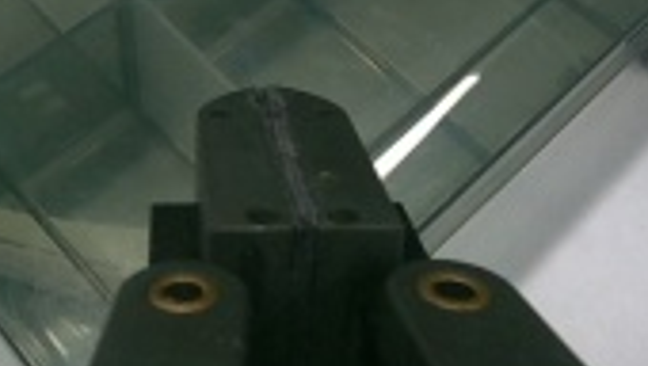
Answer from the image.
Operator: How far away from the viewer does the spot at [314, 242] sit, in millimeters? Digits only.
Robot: 80
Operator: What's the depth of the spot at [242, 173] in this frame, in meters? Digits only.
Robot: 0.089
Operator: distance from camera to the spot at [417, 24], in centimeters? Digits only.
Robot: 17.1
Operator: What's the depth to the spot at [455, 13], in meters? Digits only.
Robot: 0.161
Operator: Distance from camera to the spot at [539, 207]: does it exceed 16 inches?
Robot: No.
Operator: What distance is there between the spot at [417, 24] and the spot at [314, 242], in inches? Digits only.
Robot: 4.0
